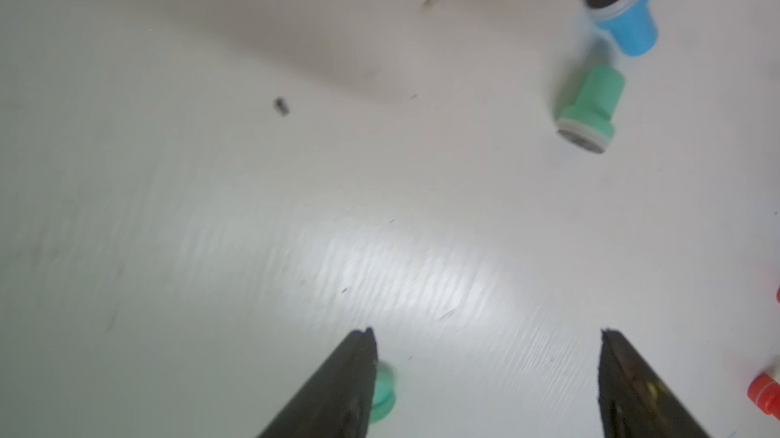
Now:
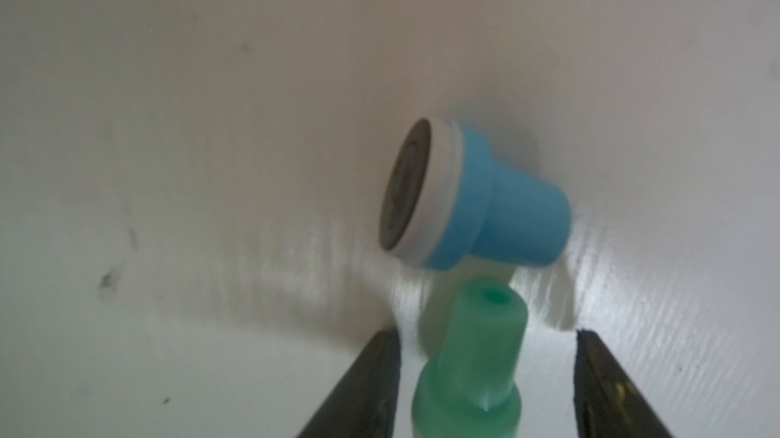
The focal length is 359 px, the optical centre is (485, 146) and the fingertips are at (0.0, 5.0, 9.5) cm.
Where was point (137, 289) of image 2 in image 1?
[440, 13]
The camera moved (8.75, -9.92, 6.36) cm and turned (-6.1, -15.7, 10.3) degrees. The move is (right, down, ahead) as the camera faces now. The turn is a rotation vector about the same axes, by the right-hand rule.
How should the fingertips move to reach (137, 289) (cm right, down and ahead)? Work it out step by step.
In image 1: (440, 13)
Lens distortion: small
Without the rotation = (440, 13) rotated by (6.1, 15.7, -10.3) degrees = (511, -30)
Disparity in x = 511 - 137 = 374 px
Pixels from centre = 511 - 485 = 26 px
Depth = (focal length · move right - pixels from centre · move ahead) / disparity = (359 · 8.75 - 26 · 6.36) / 374 = (3141.25 - 165.36) / 374 = 2975.89 / 374 = 8.0 cm
Right of the camera ≈ -7.8 cm
Down from the camera ≈ 3.0 cm
Offset = (right, down, depth) - fingertips = (-7.8, 3.0, 8.0) - (0.0, 5.0, 9.5) = (-7.8, -2.0, -1.5) cm
Between the fingers? no
